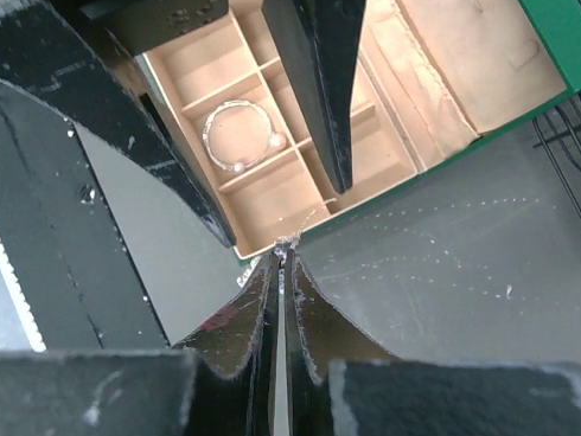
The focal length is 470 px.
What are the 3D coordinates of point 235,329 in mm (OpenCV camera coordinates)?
(-10, 21, 87)

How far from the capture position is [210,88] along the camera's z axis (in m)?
0.45

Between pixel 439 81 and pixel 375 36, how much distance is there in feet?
0.25

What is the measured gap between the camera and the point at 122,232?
46.5cm

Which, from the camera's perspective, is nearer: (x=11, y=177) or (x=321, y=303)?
(x=321, y=303)

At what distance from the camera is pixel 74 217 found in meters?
0.47

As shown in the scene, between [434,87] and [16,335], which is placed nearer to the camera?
[434,87]

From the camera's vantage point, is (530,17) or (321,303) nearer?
(321,303)

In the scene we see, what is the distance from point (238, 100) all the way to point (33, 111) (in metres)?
0.22

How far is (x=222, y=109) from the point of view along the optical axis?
1.473 feet

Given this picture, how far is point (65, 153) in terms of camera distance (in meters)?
0.47

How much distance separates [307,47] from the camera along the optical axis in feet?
0.42

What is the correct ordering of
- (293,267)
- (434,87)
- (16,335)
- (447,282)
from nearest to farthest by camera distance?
(293,267), (434,87), (447,282), (16,335)

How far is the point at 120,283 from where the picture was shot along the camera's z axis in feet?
1.51

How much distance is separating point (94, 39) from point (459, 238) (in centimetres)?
38.5

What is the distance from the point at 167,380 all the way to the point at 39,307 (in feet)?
1.65

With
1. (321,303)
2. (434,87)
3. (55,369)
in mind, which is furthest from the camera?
(434,87)

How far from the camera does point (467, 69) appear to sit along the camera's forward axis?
303 millimetres

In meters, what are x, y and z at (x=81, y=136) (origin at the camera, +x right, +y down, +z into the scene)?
(-0.214, -0.083, 0.472)

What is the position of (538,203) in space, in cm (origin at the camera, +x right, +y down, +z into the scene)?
(22.8, -1.4, 42.2)

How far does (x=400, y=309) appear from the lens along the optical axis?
1.423ft

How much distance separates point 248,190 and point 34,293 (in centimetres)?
24.0

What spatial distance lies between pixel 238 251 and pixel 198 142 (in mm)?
122
